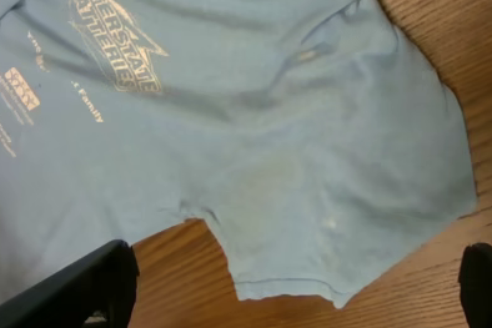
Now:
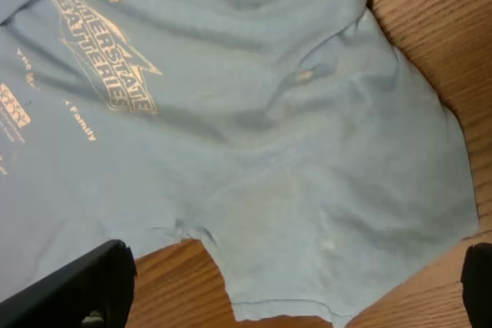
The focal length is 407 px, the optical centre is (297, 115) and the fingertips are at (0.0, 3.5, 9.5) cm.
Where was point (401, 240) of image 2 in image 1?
[401, 218]
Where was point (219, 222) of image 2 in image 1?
[222, 202]
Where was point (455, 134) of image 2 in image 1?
[453, 111]
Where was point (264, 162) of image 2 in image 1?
[267, 141]
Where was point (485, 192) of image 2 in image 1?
[483, 170]
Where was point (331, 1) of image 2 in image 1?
out of view
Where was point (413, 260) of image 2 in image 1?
[412, 237]
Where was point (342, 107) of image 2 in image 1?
[344, 86]
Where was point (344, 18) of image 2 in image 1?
out of view
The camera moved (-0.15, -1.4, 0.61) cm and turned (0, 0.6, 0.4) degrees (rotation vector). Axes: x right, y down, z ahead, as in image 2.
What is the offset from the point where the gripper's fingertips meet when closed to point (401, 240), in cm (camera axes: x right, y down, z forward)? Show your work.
Match in image 1: (401, 218)
Lens distortion: small
Corrected for the turn = (401, 218) rotated by (0, -0.6, -0.4) degrees = (397, 217)
Disparity in y = 217 - 240 = -23 px
Pixels from centre = 217 - 115 = 102 px
Depth = (focal length × move down - pixels from centre × move ahead) / disparity = (407 × (-1.4) - 102 × 0.61) / (-23) = (-569.8 - 62.22) / (-23) = -632.02 / (-23) = 27.5 cm
Right of the camera = (x - centre x) × depth / focal length = (401 - 297) × 27.5 / 407 = 7.0 cm
Down from the camera = (y - centre y) × depth / focal length = (240 - 115) × 27.5 / 407 = 8.4 cm
From the fingertips = (right, down, depth) - fingertips = (7.0, 8.4, 27.5) - (0.0, 3.5, 9.5) = (7.0, 4.9, 18.0) cm
Would the fingertips close on that exact spot? no
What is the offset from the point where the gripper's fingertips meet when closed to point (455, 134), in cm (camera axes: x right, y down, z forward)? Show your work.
Match in image 1: (453, 111)
Lens distortion: small
Corrected for the turn = (453, 111) rotated by (0, -0.6, -0.4) degrees = (448, 110)
Disparity in y = 110 - 134 = -24 px
Pixels from centre = 110 - 115 = -5 px
Depth = (focal length × move down - pixels from centre × move ahead) / disparity = (407 × (-1.4) - (-5) × 0.61) / (-24) = (-569.8 - (-3.05)) / (-24) = -566.75 / (-24) = 23.6 cm
Right of the camera = (x - centre x) × depth / focal length = (455 - 297) × 23.6 / 407 = 9.2 cm
Down from the camera = (y - centre y) × depth / focal length = (134 - 115) × 23.6 / 407 = 1.1 cm
From the fingertips = (right, down, depth) - fingertips = (9.2, 1.1, 23.6) - (0.0, 3.5, 9.5) = (9.2, -2.4, 14.1) cm
Would the fingertips close on that exact spot? no
